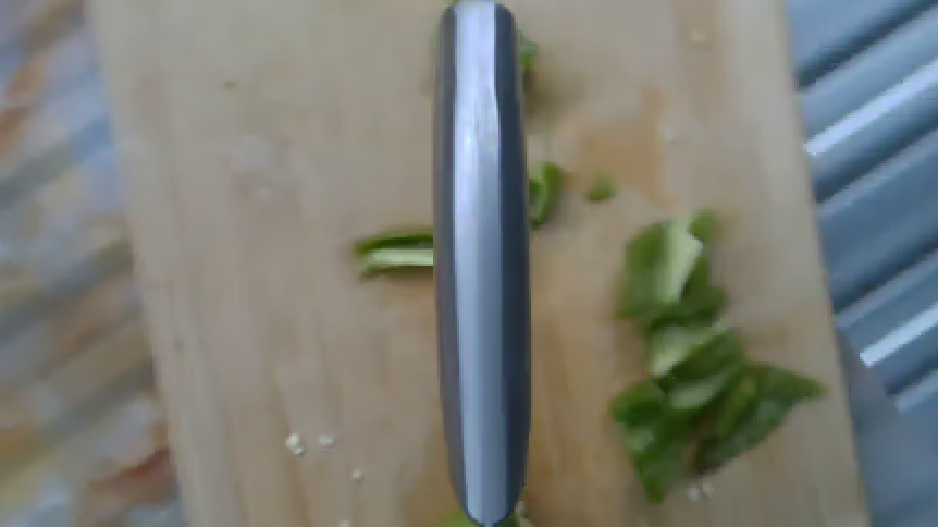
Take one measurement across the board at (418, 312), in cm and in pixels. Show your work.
Actual size ≈ 23.4 cm
Opposite edges: (157, 356), (816, 246)
Apparent size = √((816 − 157)² + (356 − 246)²) = 668 px
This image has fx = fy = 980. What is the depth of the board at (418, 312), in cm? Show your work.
Distance = focal length × actual size ÷ apparent size = 980 × 23.4 ÷ 668 = 34.3 cm
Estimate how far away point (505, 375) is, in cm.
15.5
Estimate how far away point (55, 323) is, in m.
0.353
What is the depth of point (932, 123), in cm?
37.0
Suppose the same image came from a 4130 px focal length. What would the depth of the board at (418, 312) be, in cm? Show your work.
Distance = focal length × actual size ÷ apparent size = 4130 × 23.4 ÷ 668 = 144.7 cm
